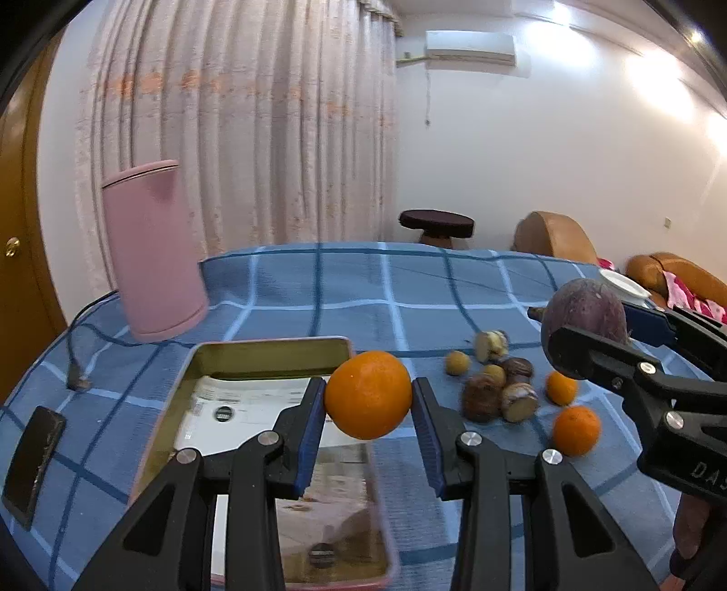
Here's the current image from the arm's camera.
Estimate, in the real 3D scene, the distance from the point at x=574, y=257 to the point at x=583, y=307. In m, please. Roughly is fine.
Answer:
1.38 metres
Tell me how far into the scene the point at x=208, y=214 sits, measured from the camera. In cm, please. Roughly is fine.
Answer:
95 centimetres
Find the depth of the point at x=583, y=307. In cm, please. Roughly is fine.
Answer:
9 centimetres
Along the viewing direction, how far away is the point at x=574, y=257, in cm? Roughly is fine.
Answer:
108 centimetres
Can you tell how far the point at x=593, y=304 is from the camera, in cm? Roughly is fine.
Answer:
9 centimetres
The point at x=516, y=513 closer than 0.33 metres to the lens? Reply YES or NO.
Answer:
YES
